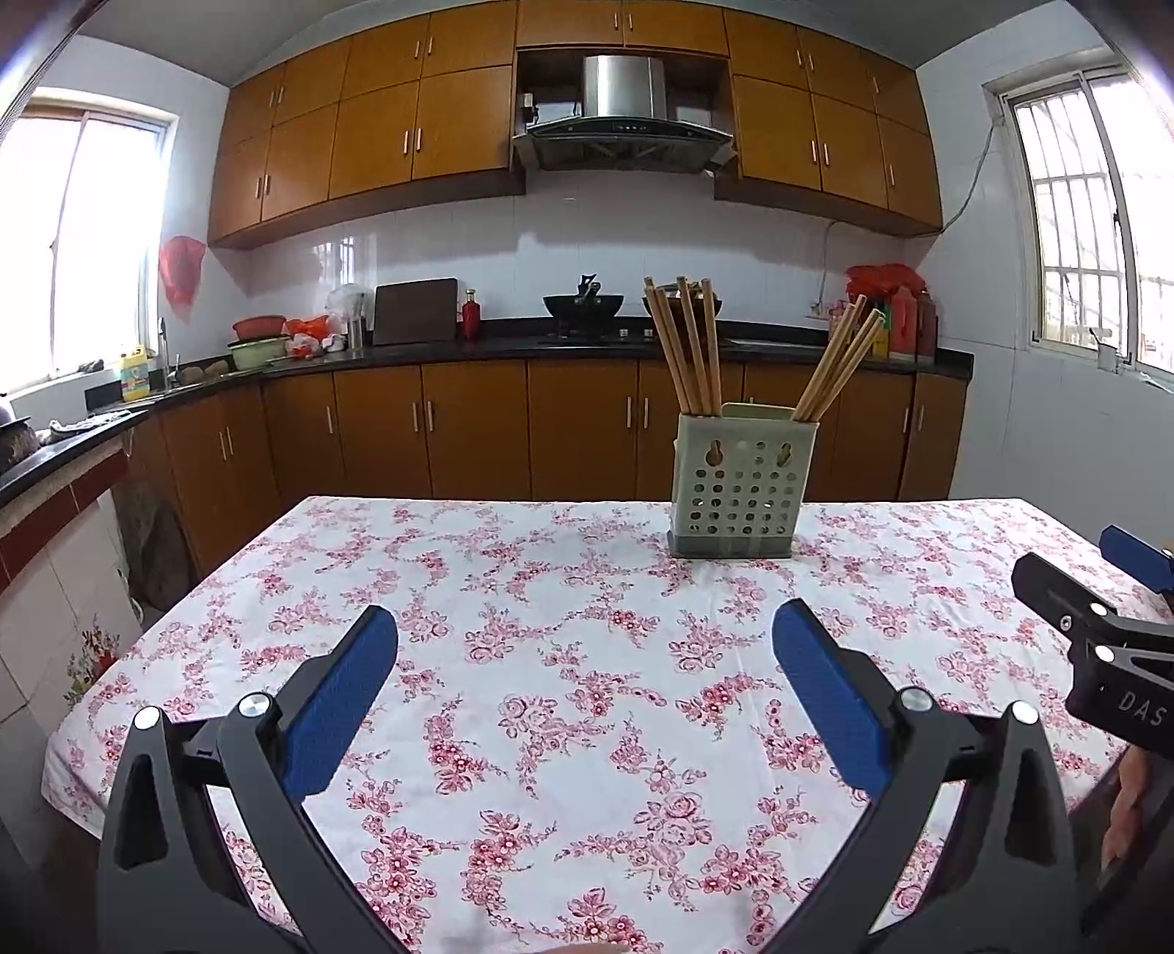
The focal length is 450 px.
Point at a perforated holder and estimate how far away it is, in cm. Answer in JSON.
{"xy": [739, 478], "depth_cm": 40.2}
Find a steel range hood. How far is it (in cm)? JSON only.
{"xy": [625, 127], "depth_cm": 131.1}
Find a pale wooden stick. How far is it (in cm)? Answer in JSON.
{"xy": [687, 293], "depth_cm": 31.7}
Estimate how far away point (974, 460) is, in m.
1.468
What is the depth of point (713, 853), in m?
0.152
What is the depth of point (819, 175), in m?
1.402
